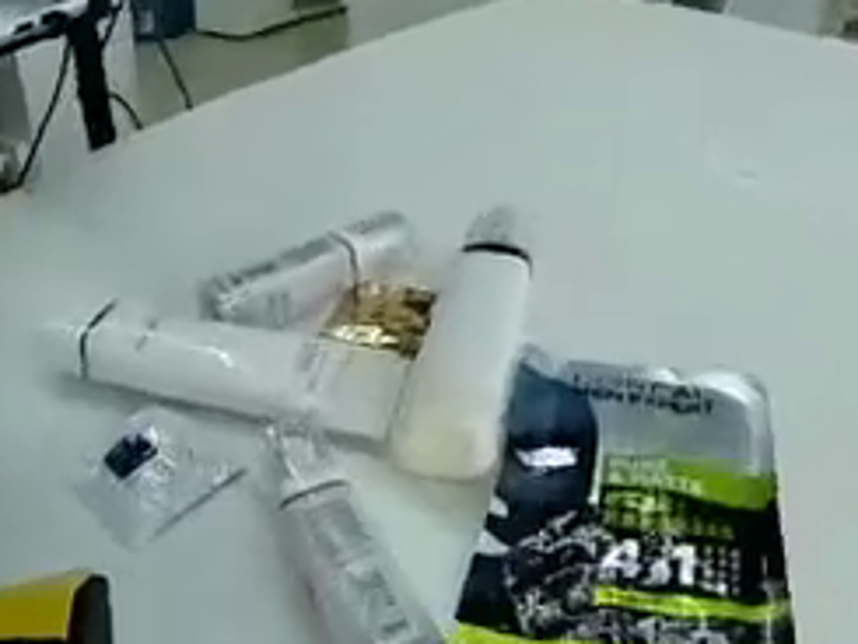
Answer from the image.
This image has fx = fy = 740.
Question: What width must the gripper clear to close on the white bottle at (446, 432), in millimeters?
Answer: 39 mm

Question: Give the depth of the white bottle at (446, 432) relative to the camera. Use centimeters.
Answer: 27.0 cm

